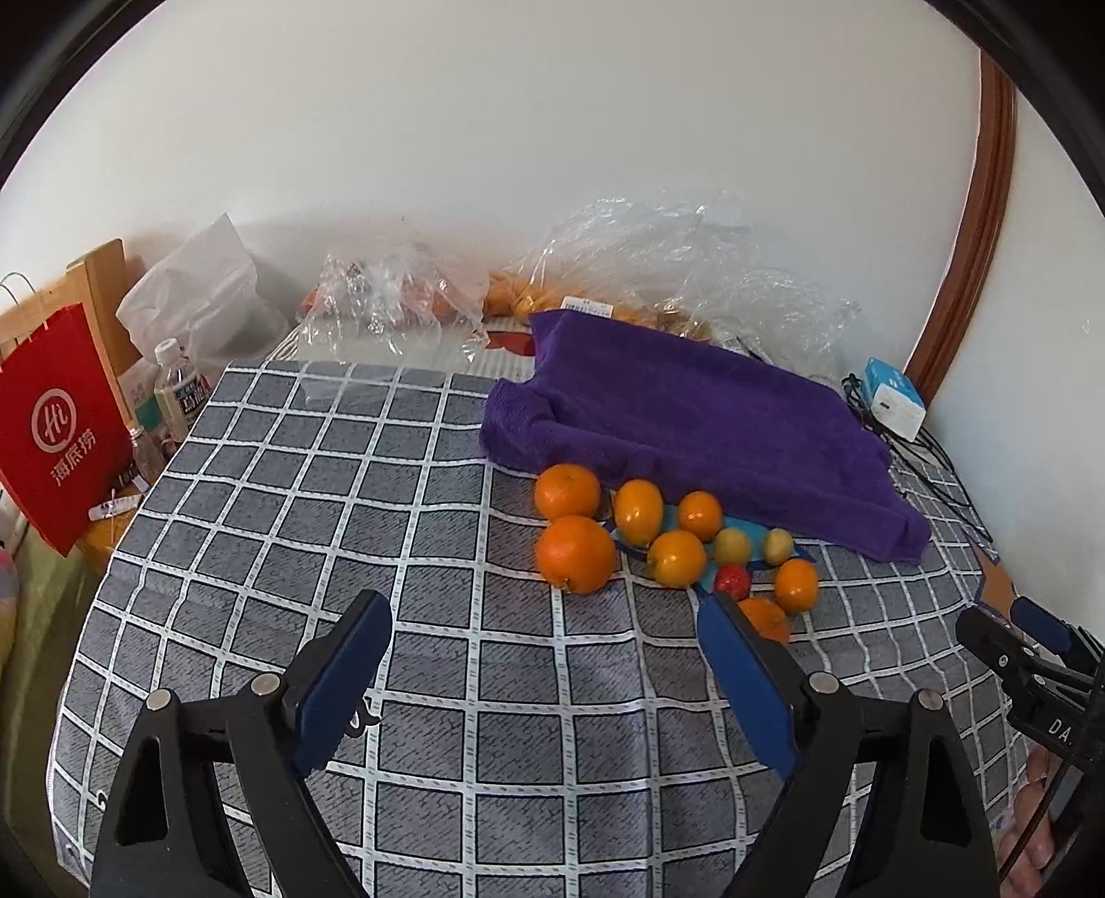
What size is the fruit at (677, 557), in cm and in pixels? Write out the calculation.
True size: about 3.4 cm
Edge pixels: (663, 586), (690, 532)
Apparent size = sqrt((690 - 663)^2 + (586 - 532)^2) = 60 px
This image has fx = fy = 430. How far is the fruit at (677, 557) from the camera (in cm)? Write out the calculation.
Distance = focal length * true size / apparent size = 430 * 3.4 / 60 = 24.4 cm
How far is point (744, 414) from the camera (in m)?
0.387
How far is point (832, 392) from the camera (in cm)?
40.3
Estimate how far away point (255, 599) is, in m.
0.180
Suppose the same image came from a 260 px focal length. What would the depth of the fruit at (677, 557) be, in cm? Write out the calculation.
Distance = focal length * true size / apparent size = 260 * 3.4 / 60 = 14.7 cm
